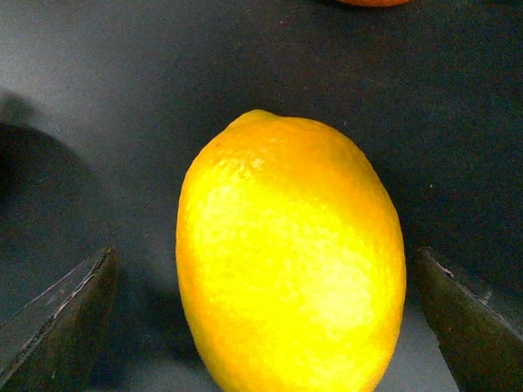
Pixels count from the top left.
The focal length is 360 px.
Prompt: The gripper tips — how far from the lemon at (x=292, y=253), in centimeters? Roughly is fine. Spell it out.
Response: Two centimetres

